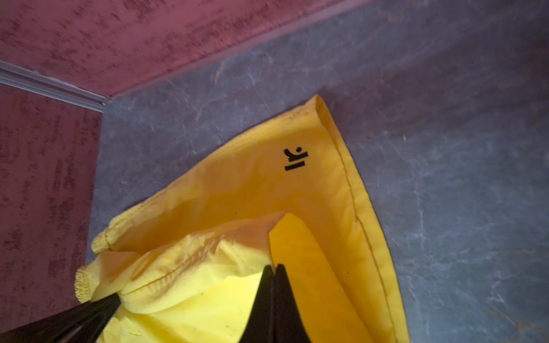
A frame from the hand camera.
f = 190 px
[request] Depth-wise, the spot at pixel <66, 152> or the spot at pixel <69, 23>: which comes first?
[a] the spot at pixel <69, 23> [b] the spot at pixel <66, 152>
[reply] a
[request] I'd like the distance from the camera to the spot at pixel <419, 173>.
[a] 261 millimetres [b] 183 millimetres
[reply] b
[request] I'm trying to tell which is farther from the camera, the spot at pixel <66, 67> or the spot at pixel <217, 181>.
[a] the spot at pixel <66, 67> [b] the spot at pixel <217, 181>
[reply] a
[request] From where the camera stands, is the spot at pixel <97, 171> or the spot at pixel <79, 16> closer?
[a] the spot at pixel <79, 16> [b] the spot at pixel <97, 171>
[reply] a
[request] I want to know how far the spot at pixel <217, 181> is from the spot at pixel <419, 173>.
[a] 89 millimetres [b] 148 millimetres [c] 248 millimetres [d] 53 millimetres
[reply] c
